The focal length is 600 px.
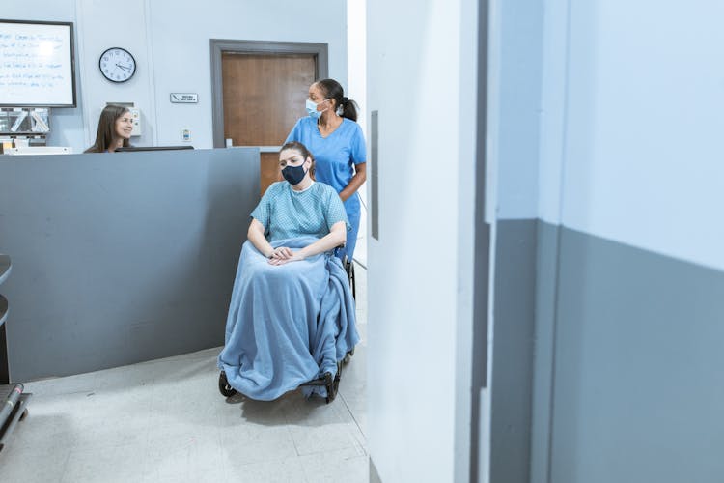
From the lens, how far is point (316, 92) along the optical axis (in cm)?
284

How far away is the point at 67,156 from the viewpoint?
8.00ft

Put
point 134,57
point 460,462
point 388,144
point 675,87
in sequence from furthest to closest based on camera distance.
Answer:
point 134,57
point 388,144
point 460,462
point 675,87

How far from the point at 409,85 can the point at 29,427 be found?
184 centimetres

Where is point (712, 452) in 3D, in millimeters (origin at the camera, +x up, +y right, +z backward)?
(-196, 326, -562)

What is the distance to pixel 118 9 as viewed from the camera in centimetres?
461

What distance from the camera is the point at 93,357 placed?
2.58 meters

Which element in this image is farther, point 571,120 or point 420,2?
point 420,2

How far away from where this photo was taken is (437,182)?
99cm

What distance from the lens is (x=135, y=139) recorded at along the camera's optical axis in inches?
189

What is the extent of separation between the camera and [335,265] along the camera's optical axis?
7.94 feet

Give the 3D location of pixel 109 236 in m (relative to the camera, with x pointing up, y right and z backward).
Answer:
(0.02, -1.07, -2.55)

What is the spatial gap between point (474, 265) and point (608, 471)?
29cm

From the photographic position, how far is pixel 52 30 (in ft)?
14.7

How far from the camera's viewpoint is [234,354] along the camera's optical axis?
2.24m

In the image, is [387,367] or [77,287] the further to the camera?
[77,287]

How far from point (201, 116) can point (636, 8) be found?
15.3ft

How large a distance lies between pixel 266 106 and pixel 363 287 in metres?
2.01

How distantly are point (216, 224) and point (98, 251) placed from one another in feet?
1.68

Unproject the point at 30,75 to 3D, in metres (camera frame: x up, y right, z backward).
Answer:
(1.23, -2.46, -4.48)

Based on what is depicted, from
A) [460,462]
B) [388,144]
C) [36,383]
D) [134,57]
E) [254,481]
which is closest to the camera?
[460,462]

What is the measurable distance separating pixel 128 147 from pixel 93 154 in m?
0.29

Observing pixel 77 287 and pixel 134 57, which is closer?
pixel 77 287
